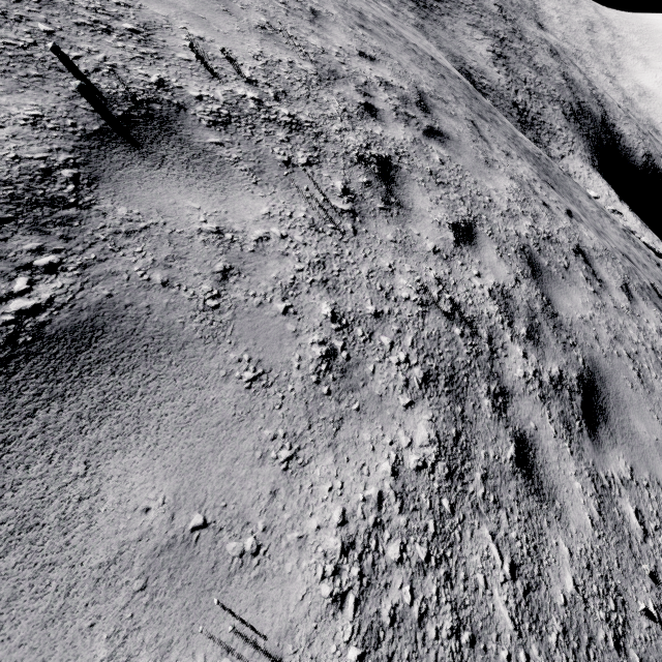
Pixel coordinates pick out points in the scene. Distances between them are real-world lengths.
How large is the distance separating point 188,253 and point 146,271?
9.1 inches

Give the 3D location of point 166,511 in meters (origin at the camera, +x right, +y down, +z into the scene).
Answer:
(-0.54, 0.59, 1.09)

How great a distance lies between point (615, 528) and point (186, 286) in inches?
119

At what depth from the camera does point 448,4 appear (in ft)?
196

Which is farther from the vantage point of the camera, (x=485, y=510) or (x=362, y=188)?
(x=362, y=188)

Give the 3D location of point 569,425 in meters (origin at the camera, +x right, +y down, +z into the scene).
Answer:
(1.83, 0.73, 2.54)

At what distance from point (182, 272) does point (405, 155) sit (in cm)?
319

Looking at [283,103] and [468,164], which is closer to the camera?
[283,103]

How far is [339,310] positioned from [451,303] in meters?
1.12

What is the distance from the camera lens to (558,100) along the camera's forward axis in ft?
225

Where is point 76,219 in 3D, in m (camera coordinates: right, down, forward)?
(-1.11, -0.48, 1.44)

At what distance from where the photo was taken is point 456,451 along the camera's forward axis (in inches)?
72.6

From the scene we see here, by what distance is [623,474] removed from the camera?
2.55m

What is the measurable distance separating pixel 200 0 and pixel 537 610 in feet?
17.7

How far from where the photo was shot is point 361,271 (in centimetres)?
226

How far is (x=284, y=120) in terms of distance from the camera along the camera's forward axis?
2791 mm

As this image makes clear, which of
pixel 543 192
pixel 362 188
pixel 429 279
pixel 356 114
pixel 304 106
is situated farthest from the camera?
pixel 543 192

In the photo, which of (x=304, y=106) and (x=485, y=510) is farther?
(x=304, y=106)

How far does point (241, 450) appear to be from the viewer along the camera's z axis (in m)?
1.30

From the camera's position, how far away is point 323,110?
3.28 metres

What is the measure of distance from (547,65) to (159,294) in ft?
355

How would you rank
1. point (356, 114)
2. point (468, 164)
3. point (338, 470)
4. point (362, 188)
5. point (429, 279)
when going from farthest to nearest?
point (468, 164), point (356, 114), point (362, 188), point (429, 279), point (338, 470)

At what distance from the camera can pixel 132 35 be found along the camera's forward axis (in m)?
2.33
